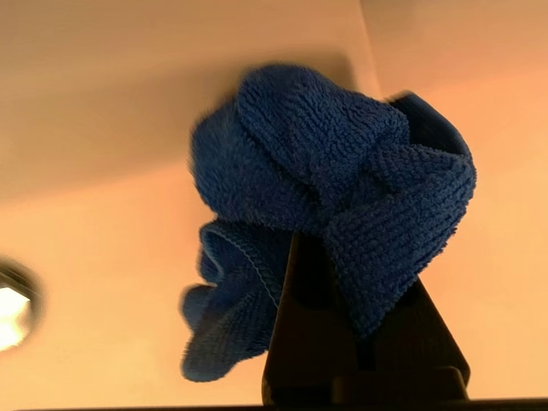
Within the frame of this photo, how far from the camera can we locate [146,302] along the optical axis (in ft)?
1.040

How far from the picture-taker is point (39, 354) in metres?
0.314

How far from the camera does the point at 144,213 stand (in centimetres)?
31.8

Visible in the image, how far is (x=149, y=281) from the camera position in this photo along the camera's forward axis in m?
0.318

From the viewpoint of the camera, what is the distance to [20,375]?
31.2 centimetres

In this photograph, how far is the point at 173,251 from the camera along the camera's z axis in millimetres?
316

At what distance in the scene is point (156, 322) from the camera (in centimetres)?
31.5

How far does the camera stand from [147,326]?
0.315 meters
